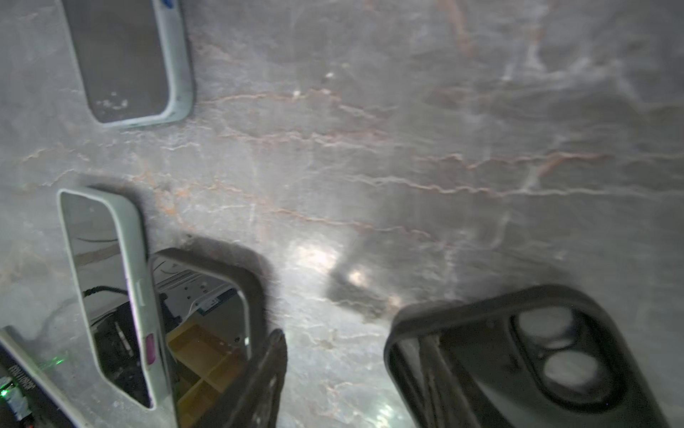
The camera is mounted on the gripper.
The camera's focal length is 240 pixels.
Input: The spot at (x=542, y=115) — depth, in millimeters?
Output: Looks like 71 mm.
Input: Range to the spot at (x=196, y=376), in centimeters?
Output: Approximately 15.1 cm.
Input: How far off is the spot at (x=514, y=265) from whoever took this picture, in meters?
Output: The depth is 0.082 m.
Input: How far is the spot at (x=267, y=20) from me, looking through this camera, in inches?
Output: Looks like 3.8 in.
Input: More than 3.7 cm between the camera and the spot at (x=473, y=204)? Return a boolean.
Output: True
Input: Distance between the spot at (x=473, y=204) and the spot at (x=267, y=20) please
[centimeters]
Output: Best guess: 10.3 cm.
